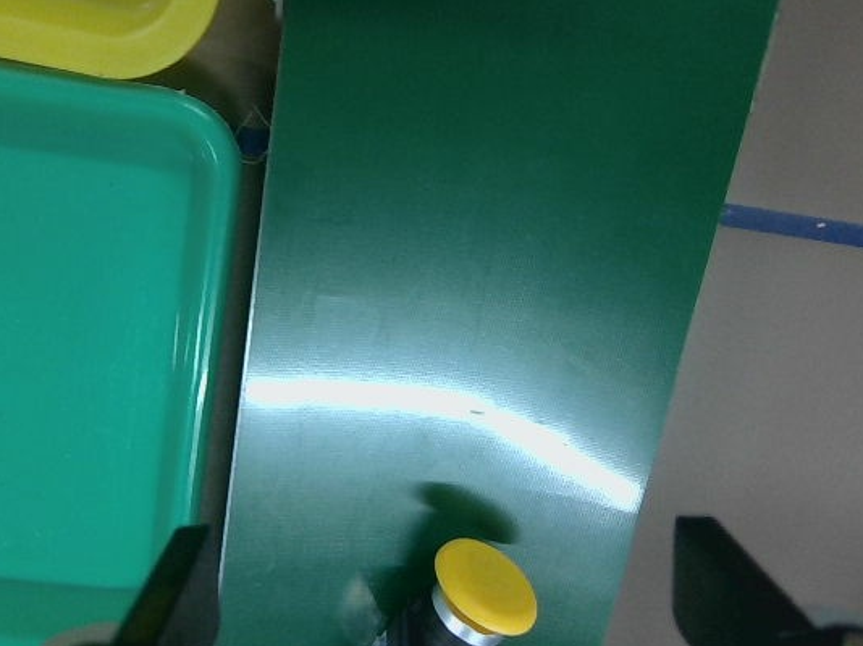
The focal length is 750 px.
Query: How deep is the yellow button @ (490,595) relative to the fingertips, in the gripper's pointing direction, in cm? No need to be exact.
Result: 9 cm
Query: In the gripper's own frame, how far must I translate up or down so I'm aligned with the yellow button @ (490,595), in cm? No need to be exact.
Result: down by 6 cm
